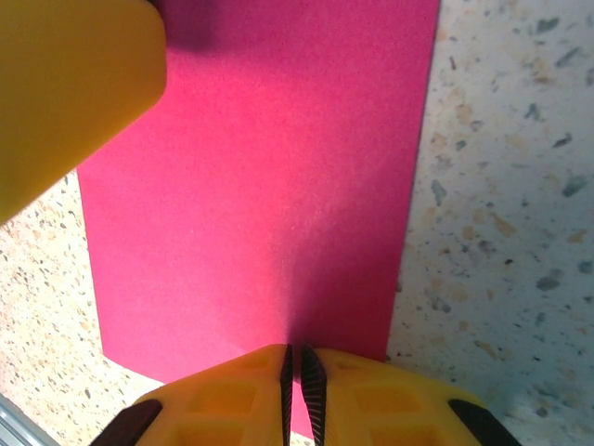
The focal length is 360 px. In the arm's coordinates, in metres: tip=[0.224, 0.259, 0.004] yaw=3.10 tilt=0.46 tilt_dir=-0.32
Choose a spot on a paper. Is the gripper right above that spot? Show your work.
Paper: at (246, 209)
Going straight down, the gripper lands at: (303, 361)
Offset right in the image ≈ -0.014 m
Offset up in the image ≈ 0.039 m
Image right, in the arm's axes = (cos(yaw), sin(yaw)) = (cos(3.10), sin(3.10)) = (-0.999, 0.042)
Image up, in the arm's axes = (-sin(yaw), cos(yaw)) = (-0.042, -0.999)
Move = offset right × image right + offset up × image up = -0.014 × (-0.999, 0.042) + 0.039 × (-0.042, -0.999) = (0.012, -0.040) m
Goal = tip + move = (0.224, 0.259) + (0.012, -0.040) = (0.236, 0.219) m
Distance to move = √(0.012² + (-0.040)²) = 0.042 m
Lined up (within 0.02 m)? 0.042 ≥ 0.02, so no
